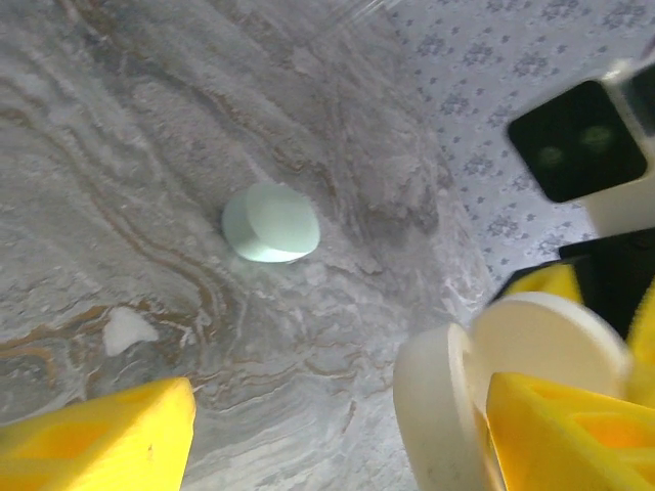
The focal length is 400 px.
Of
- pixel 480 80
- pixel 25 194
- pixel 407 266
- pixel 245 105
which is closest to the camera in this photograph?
pixel 25 194

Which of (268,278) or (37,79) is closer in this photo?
(37,79)

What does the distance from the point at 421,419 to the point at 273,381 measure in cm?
13.7

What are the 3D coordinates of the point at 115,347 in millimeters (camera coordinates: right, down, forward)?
(-83, 39, 152)

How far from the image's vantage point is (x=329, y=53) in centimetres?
41.1

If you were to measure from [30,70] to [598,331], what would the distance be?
215 millimetres

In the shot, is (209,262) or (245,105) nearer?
(209,262)

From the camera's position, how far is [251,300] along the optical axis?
0.216m

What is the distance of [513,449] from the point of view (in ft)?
0.264

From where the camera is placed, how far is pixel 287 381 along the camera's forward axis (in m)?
0.218

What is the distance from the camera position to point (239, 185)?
238 millimetres

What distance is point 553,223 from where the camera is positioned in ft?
2.108

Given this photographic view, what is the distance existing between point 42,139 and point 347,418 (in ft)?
0.702

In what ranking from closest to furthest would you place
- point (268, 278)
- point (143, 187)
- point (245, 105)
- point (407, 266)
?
point (143, 187), point (268, 278), point (245, 105), point (407, 266)

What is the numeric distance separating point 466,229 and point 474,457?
22.20 inches

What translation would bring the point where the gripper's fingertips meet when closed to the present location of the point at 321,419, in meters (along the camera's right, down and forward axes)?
(-0.007, 0.065, 0.137)

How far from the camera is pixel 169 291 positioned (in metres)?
0.178

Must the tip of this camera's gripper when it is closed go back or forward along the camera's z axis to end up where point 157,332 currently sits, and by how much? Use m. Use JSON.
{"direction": "forward", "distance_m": 0.075}

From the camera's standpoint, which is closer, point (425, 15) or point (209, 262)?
point (209, 262)

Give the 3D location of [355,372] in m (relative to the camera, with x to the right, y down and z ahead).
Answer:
(0.016, 0.085, 0.270)

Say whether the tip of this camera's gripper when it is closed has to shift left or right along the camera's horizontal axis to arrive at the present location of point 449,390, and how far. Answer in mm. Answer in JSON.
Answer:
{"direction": "right", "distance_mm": 24}

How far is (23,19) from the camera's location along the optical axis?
0.539 ft

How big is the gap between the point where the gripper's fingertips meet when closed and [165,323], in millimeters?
108

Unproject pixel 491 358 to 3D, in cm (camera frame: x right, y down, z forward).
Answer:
(4.0, 2.8, 10.1)

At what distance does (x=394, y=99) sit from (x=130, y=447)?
53.4 cm

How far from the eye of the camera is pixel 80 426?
7.0cm

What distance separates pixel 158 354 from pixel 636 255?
189 mm
